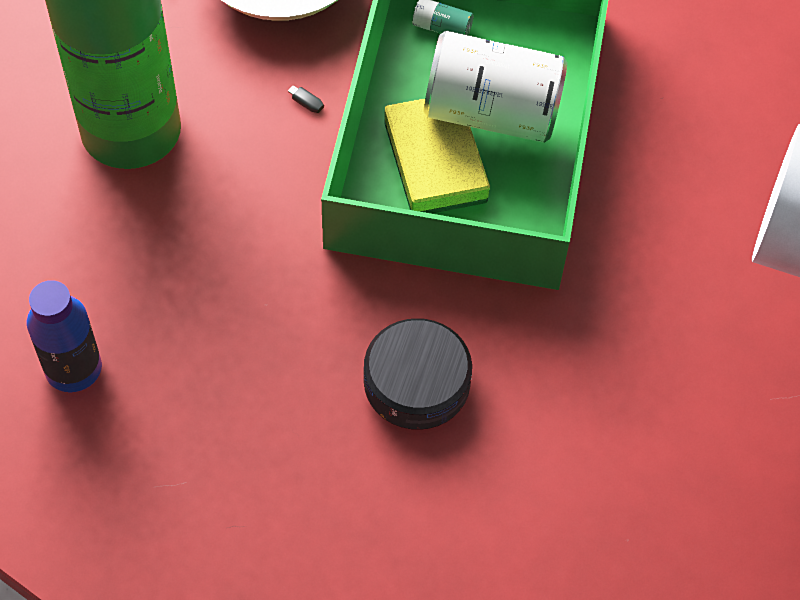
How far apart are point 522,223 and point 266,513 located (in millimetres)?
334

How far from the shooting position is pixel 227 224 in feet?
4.321

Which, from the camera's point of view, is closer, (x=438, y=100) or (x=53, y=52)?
(x=438, y=100)

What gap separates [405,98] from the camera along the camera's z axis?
1.384m

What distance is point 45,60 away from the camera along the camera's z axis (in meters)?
1.400

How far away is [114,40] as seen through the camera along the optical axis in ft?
3.929

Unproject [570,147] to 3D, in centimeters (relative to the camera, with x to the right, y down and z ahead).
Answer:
(14.9, -13.3, 136.2)

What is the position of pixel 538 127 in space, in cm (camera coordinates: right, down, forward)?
(11.5, -14.3, 129.6)

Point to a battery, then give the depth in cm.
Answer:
(442, 18), 140.1 cm

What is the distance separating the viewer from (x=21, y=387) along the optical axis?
1.236 metres

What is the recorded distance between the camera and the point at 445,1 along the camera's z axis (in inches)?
56.75

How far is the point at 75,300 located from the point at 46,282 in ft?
0.098

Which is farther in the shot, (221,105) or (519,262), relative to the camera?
(221,105)

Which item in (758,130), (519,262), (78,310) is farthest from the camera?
(758,130)

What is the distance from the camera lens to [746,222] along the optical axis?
1.330m

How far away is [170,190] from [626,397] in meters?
0.424

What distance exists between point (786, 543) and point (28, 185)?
0.690m

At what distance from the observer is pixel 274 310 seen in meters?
1.276
